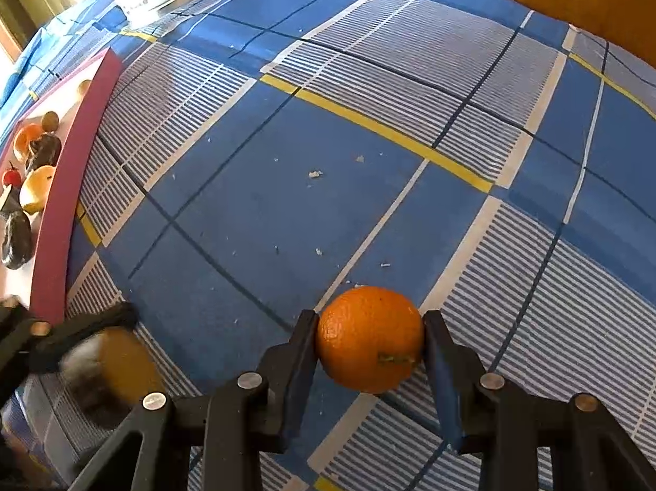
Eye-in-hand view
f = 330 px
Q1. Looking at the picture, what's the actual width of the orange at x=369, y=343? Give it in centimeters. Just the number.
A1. 3.5

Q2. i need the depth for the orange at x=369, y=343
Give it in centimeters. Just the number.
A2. 9.7

